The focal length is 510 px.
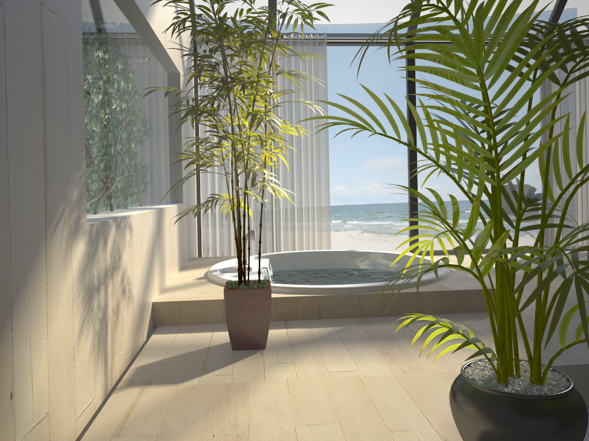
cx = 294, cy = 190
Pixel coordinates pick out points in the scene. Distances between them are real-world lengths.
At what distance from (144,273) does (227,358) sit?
0.61 m

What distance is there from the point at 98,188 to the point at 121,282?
383 millimetres

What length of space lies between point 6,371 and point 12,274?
198mm

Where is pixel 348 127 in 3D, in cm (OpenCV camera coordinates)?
(163, -186, 1523)

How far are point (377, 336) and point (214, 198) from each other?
97 centimetres

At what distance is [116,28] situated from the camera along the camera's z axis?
2.17m

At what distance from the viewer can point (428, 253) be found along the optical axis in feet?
16.2

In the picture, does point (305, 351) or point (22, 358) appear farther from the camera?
point (305, 351)

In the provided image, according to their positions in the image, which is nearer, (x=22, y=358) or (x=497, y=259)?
(x=497, y=259)

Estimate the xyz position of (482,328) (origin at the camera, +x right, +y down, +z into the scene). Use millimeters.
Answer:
(892, 660, 2418)

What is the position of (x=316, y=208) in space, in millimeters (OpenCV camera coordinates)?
(201, 175, 4755)

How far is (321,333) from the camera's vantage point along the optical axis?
2397mm

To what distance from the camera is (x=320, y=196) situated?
186 inches

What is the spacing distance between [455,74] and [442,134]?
0.45ft

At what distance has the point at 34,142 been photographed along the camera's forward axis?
1.21 m

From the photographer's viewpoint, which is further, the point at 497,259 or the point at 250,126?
the point at 250,126

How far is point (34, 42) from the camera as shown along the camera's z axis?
123 centimetres

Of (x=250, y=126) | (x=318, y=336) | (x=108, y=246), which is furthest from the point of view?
(x=318, y=336)

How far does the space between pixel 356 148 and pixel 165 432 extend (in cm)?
1409

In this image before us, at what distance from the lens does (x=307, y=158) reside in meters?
4.71

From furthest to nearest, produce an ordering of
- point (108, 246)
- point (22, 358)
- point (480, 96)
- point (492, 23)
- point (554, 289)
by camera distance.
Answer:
point (480, 96) → point (554, 289) → point (108, 246) → point (22, 358) → point (492, 23)

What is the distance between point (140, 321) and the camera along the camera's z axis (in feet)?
7.55

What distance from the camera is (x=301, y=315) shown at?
104 inches
